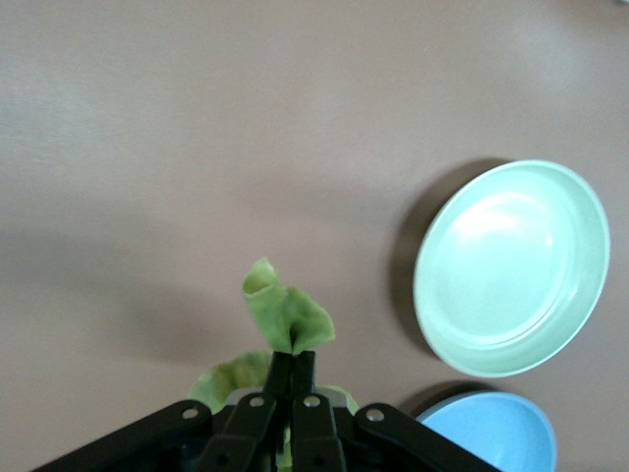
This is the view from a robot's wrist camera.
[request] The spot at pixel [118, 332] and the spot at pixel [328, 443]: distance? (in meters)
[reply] Straight line: 0.256 meters.
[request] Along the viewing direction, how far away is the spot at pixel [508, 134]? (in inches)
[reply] 13.1 inches, roughly.
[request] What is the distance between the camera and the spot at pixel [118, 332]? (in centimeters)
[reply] 29.2 centimeters from the camera.
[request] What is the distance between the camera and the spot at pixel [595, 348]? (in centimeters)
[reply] Roughly 40.5 centimeters from the viewpoint.
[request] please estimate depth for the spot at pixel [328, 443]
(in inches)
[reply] Approximately 3.6 inches.
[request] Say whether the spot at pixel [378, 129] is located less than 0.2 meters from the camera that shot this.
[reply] no
